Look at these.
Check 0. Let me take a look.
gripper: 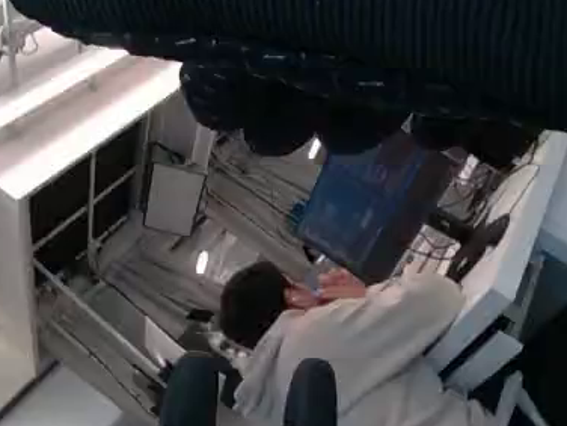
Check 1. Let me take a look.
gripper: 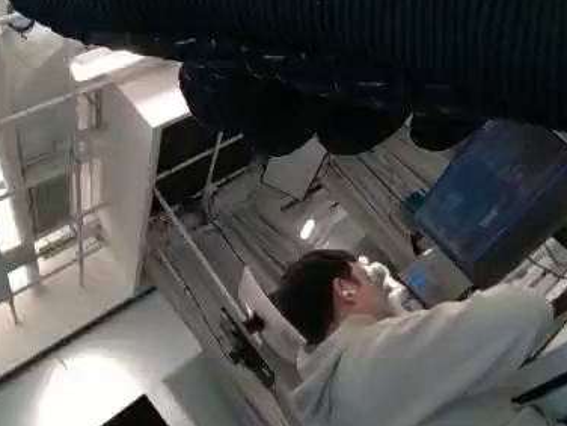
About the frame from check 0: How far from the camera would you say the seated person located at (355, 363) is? 92.0 cm.
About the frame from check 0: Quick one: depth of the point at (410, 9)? 6.0 cm.
